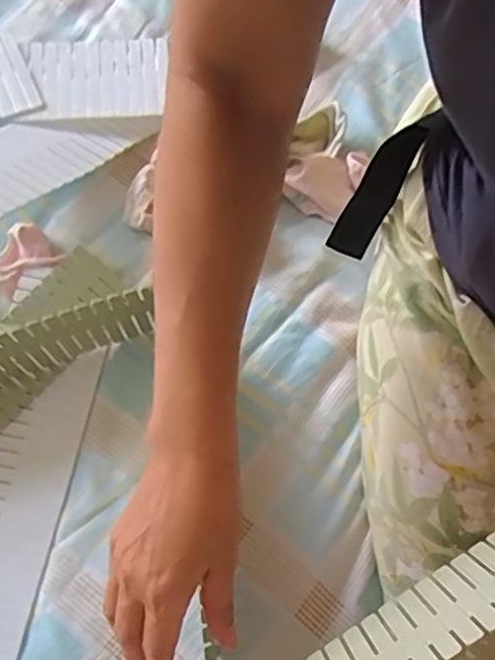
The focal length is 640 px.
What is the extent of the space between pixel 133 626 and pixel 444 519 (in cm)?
22.0

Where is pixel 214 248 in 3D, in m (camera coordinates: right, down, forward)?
(-0.017, -0.040, 0.354)

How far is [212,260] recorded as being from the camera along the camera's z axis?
13.95 inches

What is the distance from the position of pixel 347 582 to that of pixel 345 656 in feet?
0.49

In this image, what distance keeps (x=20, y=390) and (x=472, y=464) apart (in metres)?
0.36

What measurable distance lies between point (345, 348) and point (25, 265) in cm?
28.4

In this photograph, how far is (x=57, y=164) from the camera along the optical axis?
0.58 m

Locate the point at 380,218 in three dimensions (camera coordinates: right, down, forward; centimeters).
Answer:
(10.1, -8.0, 50.8)

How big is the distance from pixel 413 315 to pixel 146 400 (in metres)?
0.22

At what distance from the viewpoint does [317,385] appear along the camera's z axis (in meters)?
0.53

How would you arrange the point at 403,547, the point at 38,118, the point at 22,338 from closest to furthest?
the point at 403,547 → the point at 22,338 → the point at 38,118

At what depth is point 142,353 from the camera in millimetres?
551

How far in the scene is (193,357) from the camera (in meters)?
0.35

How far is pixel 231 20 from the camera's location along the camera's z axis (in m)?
0.32

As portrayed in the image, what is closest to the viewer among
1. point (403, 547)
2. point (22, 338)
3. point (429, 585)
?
point (429, 585)

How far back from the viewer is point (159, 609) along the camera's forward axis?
33.0 cm

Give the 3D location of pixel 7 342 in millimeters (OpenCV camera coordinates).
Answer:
(-178, 13, 492)

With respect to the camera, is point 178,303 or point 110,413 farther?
point 110,413

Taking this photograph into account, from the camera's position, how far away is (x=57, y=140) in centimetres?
60.4

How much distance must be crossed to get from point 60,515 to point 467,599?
321mm

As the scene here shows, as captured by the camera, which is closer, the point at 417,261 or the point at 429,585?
the point at 429,585

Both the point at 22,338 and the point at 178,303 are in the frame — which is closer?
the point at 178,303

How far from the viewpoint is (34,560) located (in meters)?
0.48
